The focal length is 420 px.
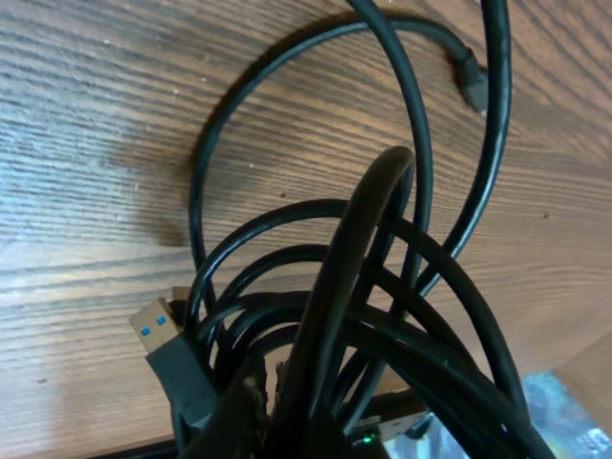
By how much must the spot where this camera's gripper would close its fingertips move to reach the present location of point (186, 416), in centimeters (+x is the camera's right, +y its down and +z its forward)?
(-2.8, 2.2, 2.5)

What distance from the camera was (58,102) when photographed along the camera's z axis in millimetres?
112

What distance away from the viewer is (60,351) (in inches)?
7.33

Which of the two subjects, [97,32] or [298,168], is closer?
[97,32]

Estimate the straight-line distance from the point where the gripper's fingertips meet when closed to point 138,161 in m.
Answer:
0.086

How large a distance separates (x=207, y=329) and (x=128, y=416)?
0.587ft

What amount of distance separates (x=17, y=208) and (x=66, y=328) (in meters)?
0.071

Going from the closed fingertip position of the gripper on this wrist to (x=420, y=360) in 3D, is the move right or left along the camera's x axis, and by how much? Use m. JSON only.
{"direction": "right", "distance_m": 0.031}

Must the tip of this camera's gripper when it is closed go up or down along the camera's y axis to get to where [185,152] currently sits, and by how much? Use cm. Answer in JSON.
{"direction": "up", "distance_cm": 6.1}

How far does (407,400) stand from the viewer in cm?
44.0

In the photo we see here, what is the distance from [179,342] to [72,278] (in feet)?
0.221

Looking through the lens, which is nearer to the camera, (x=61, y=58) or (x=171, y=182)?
(x=61, y=58)

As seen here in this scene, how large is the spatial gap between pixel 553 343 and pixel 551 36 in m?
0.556

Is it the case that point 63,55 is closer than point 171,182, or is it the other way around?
point 63,55

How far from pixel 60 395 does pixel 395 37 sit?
0.233 meters

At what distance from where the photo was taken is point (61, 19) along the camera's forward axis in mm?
100

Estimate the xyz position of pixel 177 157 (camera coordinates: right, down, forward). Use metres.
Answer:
(-0.045, -0.025, 0.142)

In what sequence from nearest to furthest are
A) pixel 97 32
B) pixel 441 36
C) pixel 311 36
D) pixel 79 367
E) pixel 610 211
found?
pixel 97 32 < pixel 311 36 < pixel 441 36 < pixel 79 367 < pixel 610 211

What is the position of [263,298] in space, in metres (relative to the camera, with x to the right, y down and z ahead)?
(-0.013, 0.020, 0.122)

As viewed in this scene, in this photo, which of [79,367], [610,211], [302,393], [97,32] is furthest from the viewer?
[610,211]

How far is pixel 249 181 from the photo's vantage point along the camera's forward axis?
0.163 m

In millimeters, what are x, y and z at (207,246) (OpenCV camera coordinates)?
(-43, 8, 179)

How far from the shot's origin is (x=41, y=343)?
178 millimetres

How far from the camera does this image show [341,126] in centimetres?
16.3

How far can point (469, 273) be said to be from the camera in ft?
1.034

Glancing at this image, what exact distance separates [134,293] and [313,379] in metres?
0.134

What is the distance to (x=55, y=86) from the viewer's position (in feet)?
0.358
